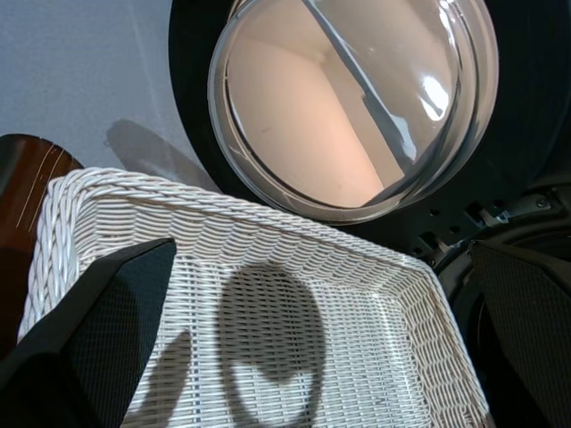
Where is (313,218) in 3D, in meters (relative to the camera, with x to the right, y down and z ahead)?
(0.032, 0.000, 0.374)

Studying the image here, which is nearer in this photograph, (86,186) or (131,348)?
(131,348)

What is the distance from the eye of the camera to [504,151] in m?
0.334

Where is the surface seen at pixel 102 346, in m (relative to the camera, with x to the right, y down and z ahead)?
(-0.038, 0.027, 0.072)

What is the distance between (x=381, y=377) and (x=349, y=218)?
0.180 m

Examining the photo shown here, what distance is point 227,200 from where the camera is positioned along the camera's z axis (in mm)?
278

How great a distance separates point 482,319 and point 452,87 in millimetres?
328

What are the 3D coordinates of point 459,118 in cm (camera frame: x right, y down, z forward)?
(16.1, -9.1, 31.8)

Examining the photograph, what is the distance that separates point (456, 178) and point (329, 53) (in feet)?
0.604

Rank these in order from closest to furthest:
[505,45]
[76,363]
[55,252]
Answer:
[76,363] < [55,252] < [505,45]

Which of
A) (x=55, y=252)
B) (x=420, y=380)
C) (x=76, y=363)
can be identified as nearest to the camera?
(x=76, y=363)

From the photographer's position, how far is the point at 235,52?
314 millimetres

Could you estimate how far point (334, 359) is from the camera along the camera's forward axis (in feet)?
1.165

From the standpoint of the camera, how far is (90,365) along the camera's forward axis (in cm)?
6.8

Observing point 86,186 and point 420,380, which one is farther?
point 420,380

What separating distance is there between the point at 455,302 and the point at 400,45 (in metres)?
0.344

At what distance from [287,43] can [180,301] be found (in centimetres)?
23.8

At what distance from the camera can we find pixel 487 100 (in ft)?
1.022

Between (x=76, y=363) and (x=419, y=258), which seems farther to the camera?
(x=419, y=258)

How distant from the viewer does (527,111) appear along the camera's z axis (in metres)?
0.308

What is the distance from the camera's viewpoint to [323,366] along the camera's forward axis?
343 millimetres

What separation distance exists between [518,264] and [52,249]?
8.56 inches

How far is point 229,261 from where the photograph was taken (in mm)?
313
